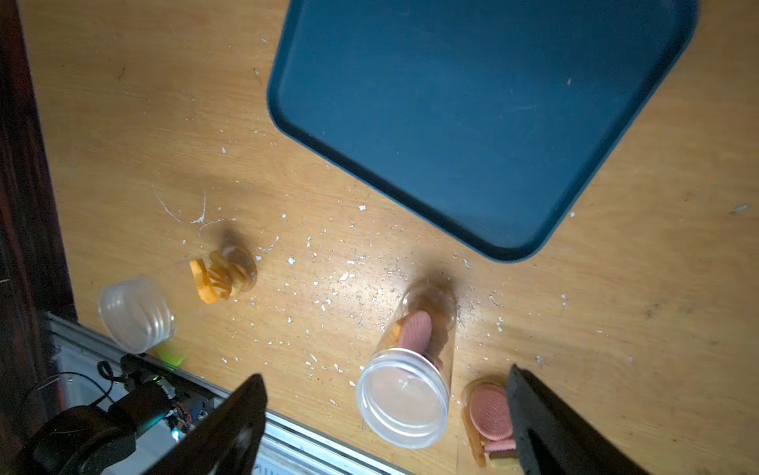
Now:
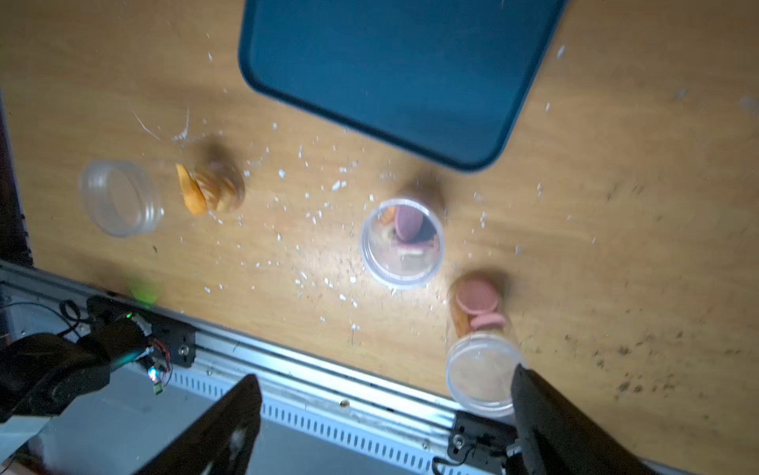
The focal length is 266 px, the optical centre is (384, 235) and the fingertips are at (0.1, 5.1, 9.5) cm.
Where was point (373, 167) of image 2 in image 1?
[381, 262]
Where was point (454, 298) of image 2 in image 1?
[467, 409]
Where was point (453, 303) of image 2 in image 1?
[466, 416]
